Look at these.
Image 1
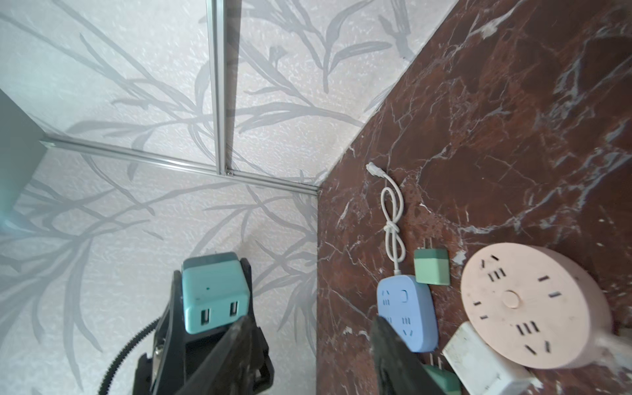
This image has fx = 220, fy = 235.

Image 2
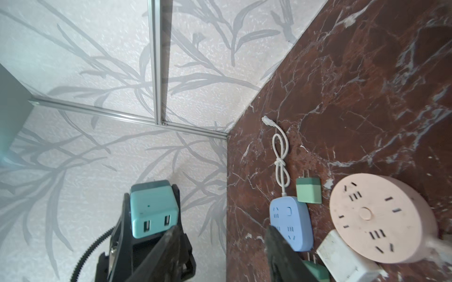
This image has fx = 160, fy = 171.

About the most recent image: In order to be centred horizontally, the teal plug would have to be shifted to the right.
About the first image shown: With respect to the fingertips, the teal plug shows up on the left side of the frame.
